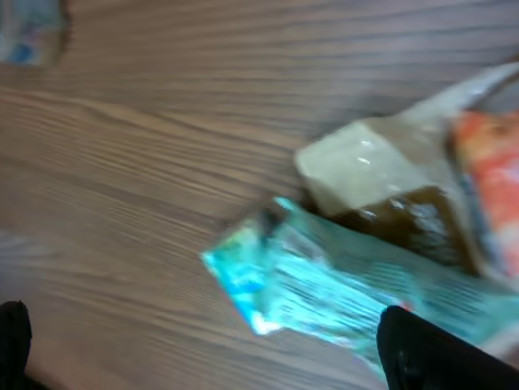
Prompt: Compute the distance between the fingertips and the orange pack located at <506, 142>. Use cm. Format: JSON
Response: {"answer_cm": 13.9}

